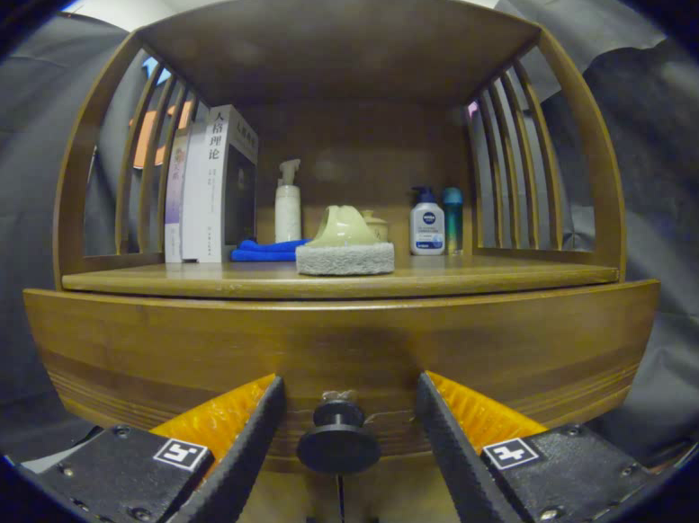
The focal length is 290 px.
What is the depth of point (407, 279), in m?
0.177
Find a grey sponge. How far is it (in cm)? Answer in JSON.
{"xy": [354, 259], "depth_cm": 19.6}
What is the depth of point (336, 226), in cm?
21.0
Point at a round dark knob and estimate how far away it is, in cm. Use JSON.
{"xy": [338, 449], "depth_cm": 10.4}
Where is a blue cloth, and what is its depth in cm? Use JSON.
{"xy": [250, 252], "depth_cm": 37.2}
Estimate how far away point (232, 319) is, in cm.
15.0
